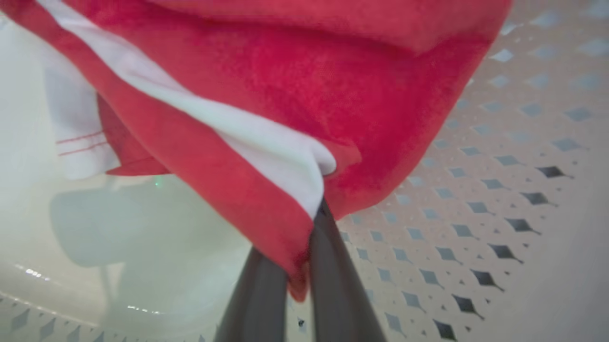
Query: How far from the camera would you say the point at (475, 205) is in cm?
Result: 8.7
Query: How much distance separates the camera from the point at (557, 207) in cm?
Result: 7.2
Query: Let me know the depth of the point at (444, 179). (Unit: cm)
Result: 9.9
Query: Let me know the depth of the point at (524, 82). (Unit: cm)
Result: 9.1
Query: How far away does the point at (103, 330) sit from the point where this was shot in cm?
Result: 12.3
